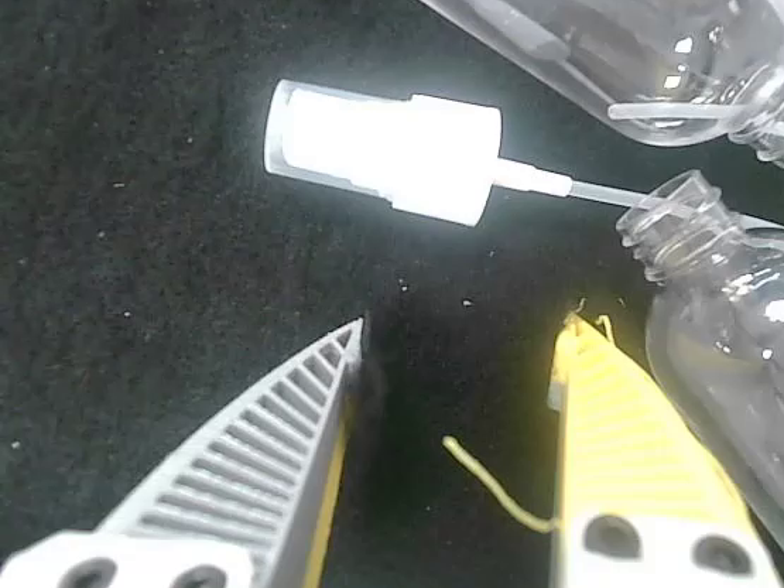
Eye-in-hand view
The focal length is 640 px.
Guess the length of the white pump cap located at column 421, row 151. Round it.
2 inches
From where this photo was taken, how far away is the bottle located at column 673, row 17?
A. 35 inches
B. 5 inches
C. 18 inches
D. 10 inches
B. 5 inches
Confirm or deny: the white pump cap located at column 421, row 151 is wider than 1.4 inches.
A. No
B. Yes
A. No
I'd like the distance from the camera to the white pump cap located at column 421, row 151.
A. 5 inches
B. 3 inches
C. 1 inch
A. 5 inches
